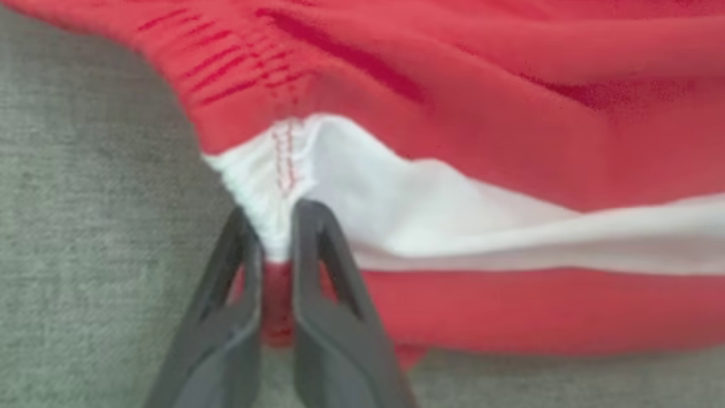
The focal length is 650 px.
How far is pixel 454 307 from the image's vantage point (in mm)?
130

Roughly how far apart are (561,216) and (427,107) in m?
0.039

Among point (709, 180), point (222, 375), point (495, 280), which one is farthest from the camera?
point (709, 180)

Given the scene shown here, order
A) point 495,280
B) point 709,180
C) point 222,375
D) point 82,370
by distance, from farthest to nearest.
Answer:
1. point 709,180
2. point 495,280
3. point 82,370
4. point 222,375

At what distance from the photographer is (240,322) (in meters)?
0.077

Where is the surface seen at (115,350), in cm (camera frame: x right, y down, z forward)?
(-4.2, 2.5, 10.5)

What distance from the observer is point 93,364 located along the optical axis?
10.2cm

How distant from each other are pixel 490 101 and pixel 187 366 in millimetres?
88

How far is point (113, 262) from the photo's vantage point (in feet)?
0.366

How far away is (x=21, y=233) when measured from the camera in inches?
4.23

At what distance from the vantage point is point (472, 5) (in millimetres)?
155

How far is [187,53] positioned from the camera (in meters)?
0.103

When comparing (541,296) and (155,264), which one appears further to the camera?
(541,296)

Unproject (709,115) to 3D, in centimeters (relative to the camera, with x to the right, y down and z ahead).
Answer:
(8.2, -2.1, 16.3)

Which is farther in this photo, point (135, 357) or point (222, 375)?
point (135, 357)

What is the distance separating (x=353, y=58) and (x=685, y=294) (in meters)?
0.094

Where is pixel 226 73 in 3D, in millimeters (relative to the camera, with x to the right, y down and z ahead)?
(-22, -22, 103)

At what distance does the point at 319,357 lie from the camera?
0.075 m

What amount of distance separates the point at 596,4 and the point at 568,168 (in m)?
0.056

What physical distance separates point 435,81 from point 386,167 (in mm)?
21

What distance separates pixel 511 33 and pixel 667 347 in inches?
3.13

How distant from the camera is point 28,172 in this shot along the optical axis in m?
0.113

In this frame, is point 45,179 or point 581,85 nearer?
point 45,179
